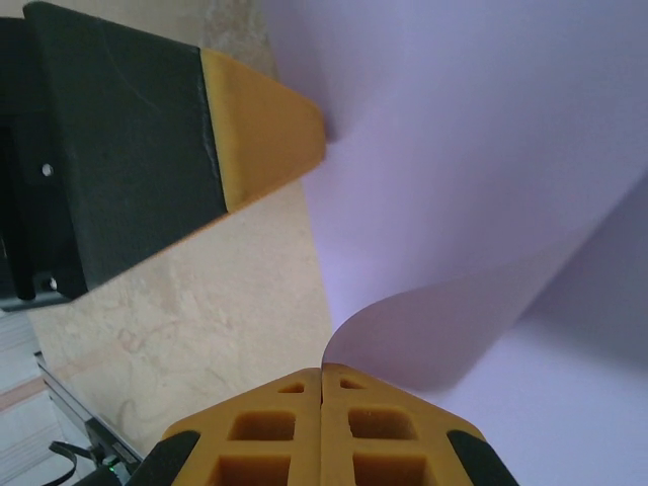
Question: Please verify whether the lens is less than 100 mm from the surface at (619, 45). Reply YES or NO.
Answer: YES.

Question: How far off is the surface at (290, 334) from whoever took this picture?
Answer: 16.3 cm.

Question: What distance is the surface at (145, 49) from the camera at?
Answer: 8.3 cm.

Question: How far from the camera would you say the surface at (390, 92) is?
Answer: 10.4 cm.

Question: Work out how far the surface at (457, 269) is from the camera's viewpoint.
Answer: 10.6 cm.

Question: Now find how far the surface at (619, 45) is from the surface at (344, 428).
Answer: 8.4 cm.

